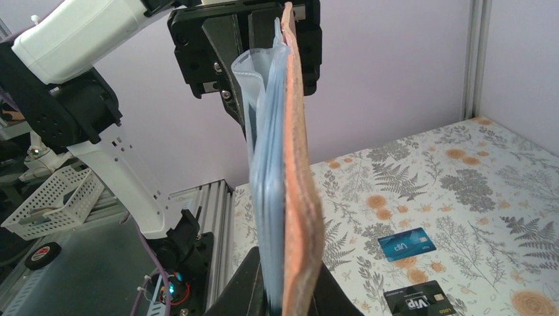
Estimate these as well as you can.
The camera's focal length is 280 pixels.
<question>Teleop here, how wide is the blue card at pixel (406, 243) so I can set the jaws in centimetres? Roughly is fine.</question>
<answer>5 cm.</answer>
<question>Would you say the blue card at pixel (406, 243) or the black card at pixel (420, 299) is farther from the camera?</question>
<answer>The blue card.</answer>
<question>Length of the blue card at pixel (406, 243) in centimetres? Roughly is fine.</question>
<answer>8 cm.</answer>
